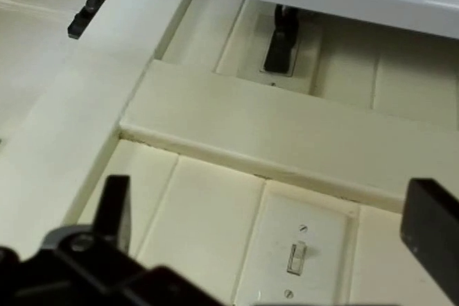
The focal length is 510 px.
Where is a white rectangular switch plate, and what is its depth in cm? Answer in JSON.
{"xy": [295, 245], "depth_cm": 42.3}
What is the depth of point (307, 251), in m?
0.42
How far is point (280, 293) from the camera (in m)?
0.40
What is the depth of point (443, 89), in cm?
52.9
